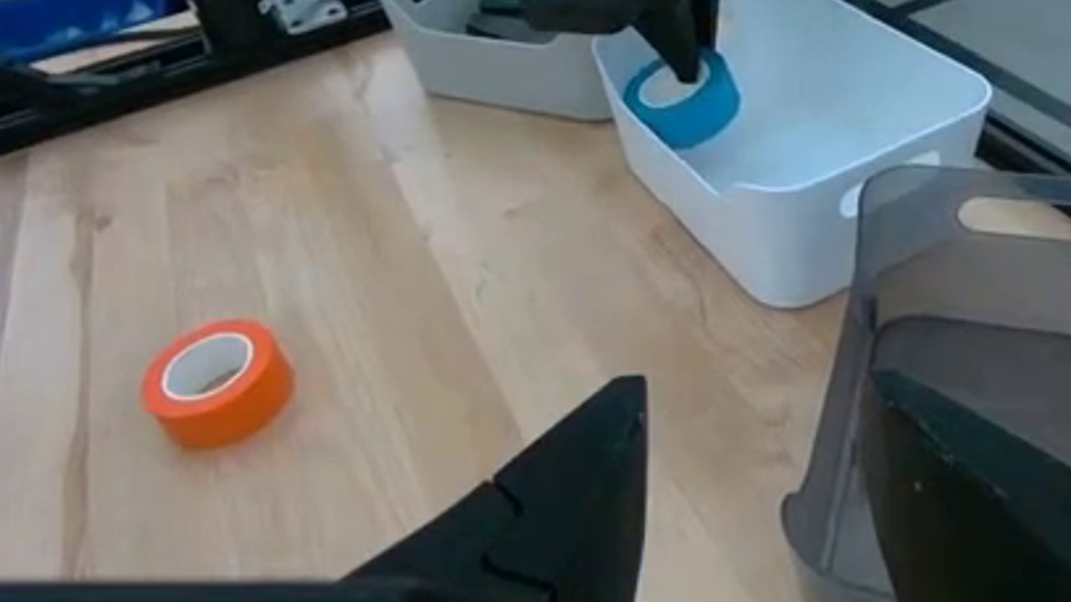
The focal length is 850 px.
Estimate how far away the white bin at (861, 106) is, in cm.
48.3
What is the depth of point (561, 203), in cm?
51.2
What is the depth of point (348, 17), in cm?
71.2
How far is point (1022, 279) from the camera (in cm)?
37.8
